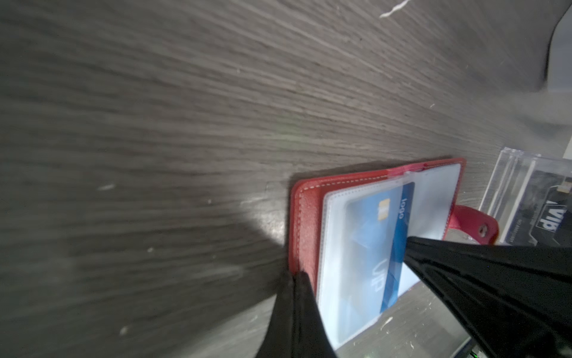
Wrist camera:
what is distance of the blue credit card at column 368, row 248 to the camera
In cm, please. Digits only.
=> 10.7
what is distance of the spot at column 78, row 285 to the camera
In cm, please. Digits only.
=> 5.4
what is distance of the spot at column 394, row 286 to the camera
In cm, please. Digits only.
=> 13.1
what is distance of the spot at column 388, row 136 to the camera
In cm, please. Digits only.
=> 10.5
